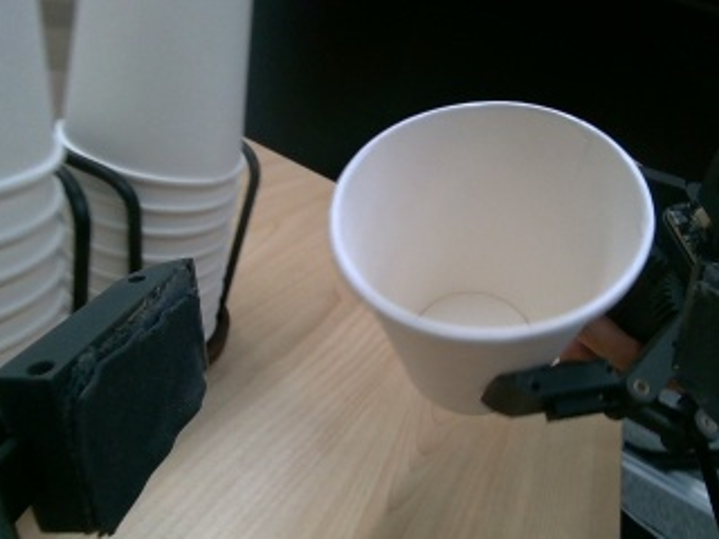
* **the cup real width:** 8.9 centimetres.
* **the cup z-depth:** 19.2 centimetres.
